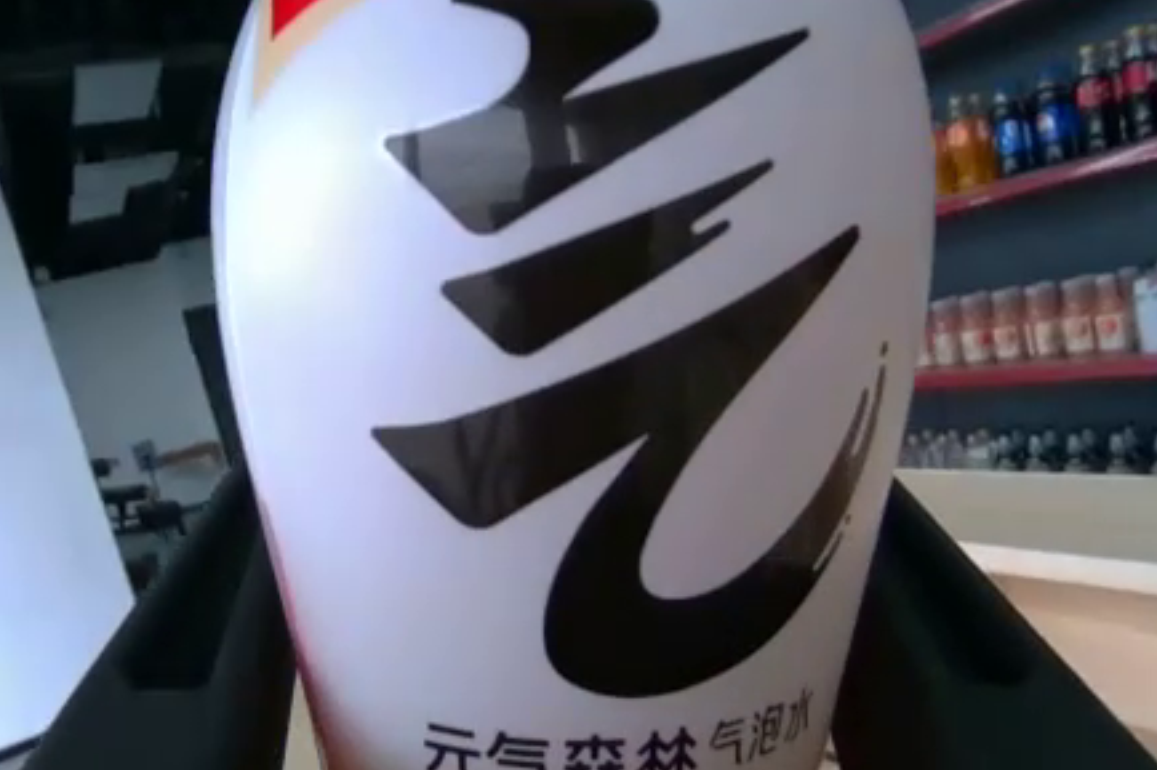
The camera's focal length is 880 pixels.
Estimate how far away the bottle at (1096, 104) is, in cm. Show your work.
Real size ≈ 20.9 cm
Opposite edges: (1089, 45), (1103, 151)
Apparent size = √((1103 − 1089)² + (151 − 45)²) = 107 px
Distance = focal length × real size ÷ apparent size = 880 × 20.9 ÷ 107 = 171.9 cm
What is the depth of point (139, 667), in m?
0.085
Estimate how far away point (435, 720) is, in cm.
8.0
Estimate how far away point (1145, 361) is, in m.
1.749
